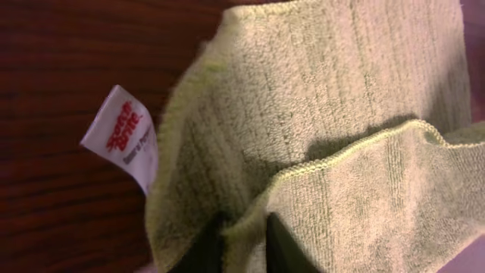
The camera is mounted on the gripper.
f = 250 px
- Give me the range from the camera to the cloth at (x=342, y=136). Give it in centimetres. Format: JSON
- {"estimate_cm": 13.9}
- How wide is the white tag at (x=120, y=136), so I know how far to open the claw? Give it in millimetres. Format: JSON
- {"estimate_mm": 25}
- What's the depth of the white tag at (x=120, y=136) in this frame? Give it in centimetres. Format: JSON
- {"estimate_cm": 8.4}
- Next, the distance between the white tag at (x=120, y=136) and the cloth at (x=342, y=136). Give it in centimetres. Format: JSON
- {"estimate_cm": 11.2}
